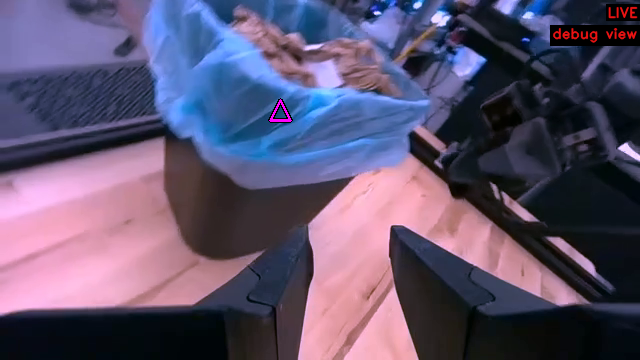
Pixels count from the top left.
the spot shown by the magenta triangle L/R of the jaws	left
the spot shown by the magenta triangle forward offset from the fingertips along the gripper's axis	109 millimeters
